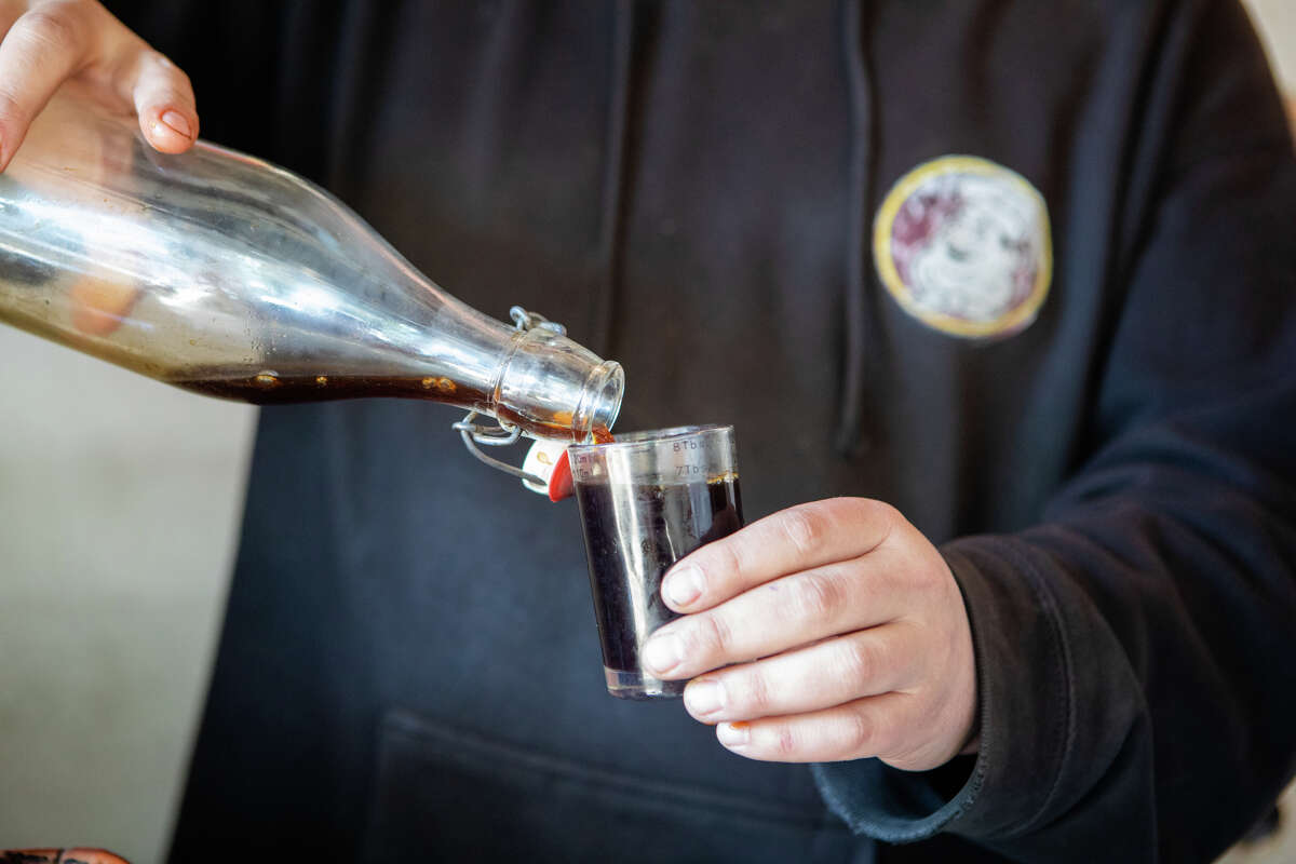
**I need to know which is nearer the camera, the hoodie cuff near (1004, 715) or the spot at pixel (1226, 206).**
Should be the hoodie cuff near (1004, 715).

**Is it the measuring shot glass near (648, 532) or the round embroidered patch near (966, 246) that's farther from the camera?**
I'd go with the round embroidered patch.

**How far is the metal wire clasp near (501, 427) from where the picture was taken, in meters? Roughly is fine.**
Looks like 0.40 m.

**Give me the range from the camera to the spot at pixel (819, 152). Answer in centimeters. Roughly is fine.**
Looks like 59 cm.

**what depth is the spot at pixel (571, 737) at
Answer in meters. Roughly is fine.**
0.56 m from the camera.

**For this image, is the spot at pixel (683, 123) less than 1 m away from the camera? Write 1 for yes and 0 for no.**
1

